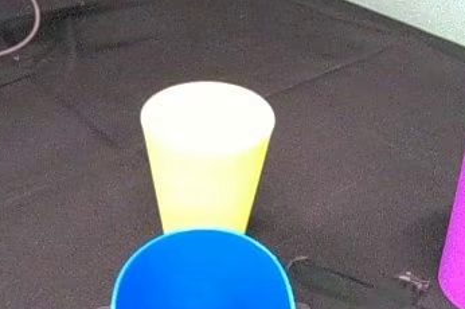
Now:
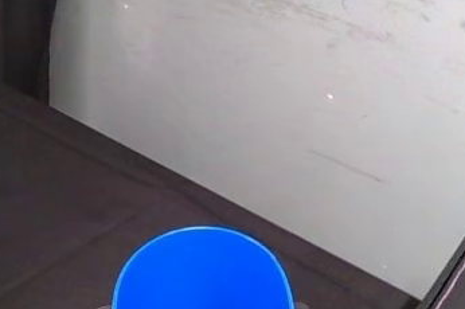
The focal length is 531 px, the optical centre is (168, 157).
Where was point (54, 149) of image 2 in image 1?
[276, 2]
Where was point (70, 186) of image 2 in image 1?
[296, 30]
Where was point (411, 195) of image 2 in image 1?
out of view
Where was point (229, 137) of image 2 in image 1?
[461, 17]
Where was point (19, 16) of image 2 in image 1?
out of view
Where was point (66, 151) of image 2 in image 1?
[289, 4]
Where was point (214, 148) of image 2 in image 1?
[440, 32]
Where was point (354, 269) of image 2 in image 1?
out of view
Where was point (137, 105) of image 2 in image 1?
out of view
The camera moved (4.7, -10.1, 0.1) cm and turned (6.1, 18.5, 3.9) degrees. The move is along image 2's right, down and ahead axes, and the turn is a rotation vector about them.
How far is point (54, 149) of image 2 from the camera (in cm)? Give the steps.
Same point in image 1: (276, 2)
Lens distortion: small
Without the rotation = (276, 2) rotated by (-6.1, -18.5, -3.9) degrees = (94, 62)
Shift in y = 62 - 149 = -87 px
Pixels from centre = 62 - 157 = -95 px
Depth = (focal length · move down - pixels from centre · move ahead) / shift = (531 · (-10.1) - (-95) · 0.1) / (-87) = (-5363.1 - (-9.5)) / (-87) = -5353.6 / (-87) = 61.5 cm
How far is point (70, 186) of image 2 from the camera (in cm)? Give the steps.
Same point in image 1: (296, 30)
Lens distortion: small
Without the rotation = (296, 30) rotated by (-6.1, -18.5, -3.9) degrees = (115, 89)
Shift in y = 89 - 186 = -97 px
Pixels from centre = 89 - 157 = -68 px
Depth = (focal length · move down - pixels from centre · move ahead) / shift = (531 · (-10.1) - (-68) · 0.1) / (-97) = (-5363.1 - (-6.8)) / (-97) = -5356.3 / (-97) = 55.2 cm
